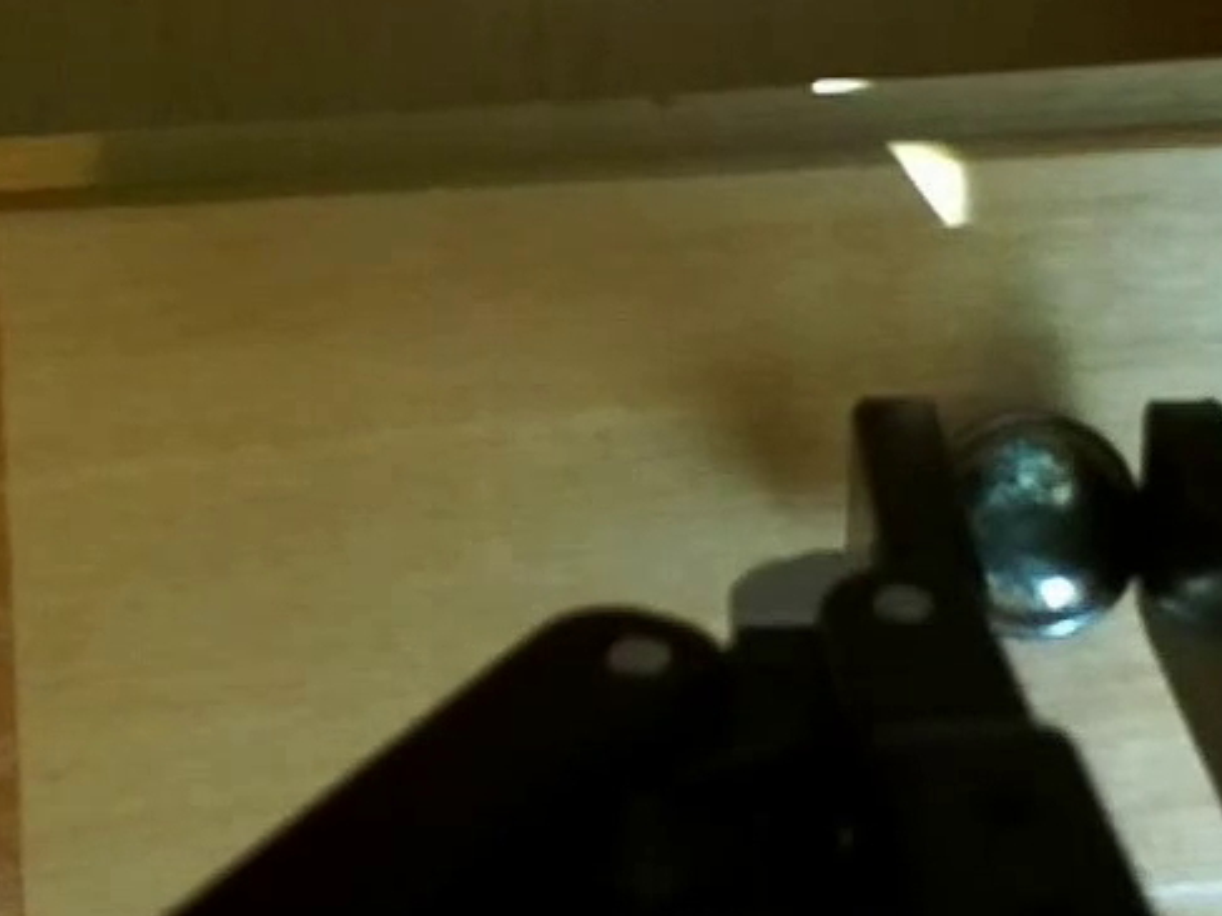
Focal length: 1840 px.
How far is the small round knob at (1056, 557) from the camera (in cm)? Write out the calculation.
True size ≈ 2.1 cm
Edge pixels: (1044, 415), (1064, 635)
Apparent size = sqrt((1064 - 1044)^2 + (635 - 415)^2) = 221 px
Depth = focal length * true size / apparent size = 1840 * 2.1 / 221 = 17.5 cm
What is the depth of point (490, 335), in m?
0.19
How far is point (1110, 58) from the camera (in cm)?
35.9
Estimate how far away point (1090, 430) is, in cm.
18.1
